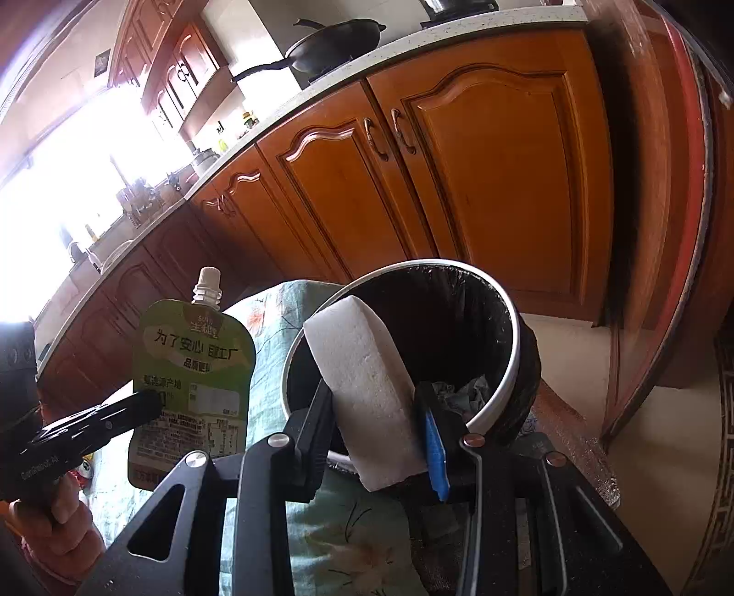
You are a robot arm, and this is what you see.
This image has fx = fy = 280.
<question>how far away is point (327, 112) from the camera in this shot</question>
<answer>53.8 centimeters</answer>
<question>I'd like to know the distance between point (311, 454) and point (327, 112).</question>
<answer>70.3 centimeters</answer>
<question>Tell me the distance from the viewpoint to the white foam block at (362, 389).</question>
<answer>10.2 centimeters</answer>
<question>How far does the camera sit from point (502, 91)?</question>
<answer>34.4 centimeters</answer>
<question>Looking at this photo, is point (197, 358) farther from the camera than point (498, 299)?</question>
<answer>no</answer>
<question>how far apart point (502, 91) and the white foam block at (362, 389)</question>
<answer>53.9 centimeters</answer>
